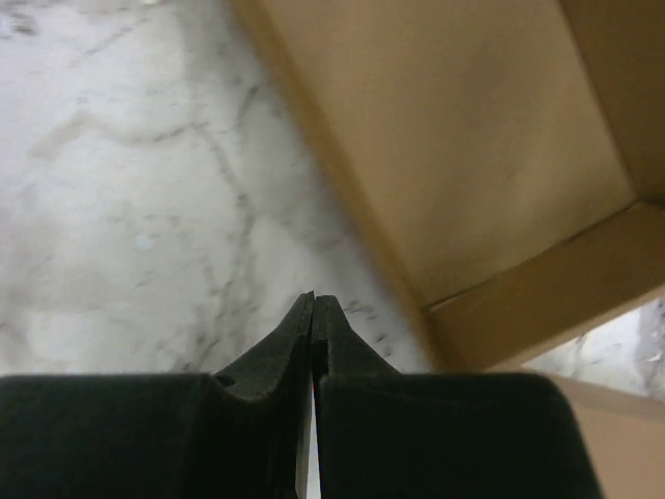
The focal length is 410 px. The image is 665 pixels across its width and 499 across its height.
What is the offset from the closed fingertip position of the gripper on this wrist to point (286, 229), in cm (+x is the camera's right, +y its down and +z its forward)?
(-1.1, -2.7, 0.5)

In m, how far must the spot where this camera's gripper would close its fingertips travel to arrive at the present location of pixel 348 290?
0.02

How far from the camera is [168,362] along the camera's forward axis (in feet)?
0.52

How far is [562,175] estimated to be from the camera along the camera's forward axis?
5.64 inches

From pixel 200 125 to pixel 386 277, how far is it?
0.291 ft

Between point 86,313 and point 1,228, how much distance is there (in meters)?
0.04

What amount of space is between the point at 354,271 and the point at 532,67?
9.3 cm

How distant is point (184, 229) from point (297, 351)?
80mm

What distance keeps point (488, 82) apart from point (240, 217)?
0.322 ft

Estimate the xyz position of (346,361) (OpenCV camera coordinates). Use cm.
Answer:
(0.3, 2.3, 8.5)

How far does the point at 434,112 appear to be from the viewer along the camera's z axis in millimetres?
138

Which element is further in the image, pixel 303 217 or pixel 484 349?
pixel 303 217

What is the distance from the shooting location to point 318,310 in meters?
0.12

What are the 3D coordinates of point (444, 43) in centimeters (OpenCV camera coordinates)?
(3.6, -6.8, 13.3)

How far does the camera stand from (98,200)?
0.468ft

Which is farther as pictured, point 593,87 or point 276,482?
point 593,87

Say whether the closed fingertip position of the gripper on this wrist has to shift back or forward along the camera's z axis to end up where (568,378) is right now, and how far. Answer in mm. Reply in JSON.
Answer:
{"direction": "forward", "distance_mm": 37}

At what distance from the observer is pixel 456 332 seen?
14.0 centimetres

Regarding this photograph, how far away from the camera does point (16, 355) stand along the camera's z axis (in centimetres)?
14.9

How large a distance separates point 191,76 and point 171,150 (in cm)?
2.6

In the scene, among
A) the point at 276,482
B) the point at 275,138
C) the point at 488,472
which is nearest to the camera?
the point at 488,472

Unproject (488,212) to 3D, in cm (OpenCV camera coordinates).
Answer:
(5.6, -1.4, 14.8)

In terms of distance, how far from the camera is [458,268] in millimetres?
152

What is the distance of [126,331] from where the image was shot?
6.04 inches

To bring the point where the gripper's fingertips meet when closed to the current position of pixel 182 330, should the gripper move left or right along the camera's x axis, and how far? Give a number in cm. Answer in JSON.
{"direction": "left", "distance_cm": 5.2}

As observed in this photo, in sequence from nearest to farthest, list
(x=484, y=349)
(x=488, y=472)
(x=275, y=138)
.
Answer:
(x=488, y=472) → (x=484, y=349) → (x=275, y=138)

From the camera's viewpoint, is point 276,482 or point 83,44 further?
point 83,44
